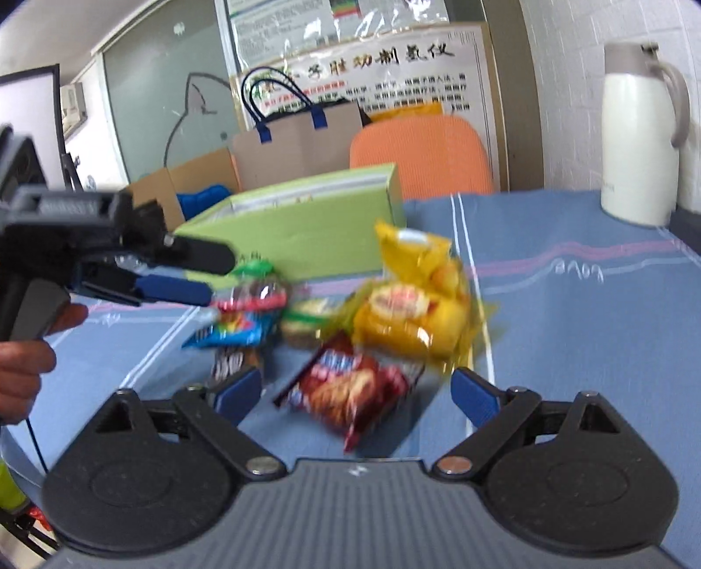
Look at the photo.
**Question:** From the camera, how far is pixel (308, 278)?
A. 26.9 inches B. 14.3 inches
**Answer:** B.

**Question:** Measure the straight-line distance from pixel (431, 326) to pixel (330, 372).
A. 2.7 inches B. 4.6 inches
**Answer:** A.

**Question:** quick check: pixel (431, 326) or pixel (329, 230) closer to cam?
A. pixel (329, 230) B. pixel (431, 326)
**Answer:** B.

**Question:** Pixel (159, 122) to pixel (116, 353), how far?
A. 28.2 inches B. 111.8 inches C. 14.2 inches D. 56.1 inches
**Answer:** D.

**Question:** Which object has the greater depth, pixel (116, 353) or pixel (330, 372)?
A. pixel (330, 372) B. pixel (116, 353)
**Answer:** B.

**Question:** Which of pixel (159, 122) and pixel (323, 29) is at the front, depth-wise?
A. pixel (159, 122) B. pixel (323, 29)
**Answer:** B.

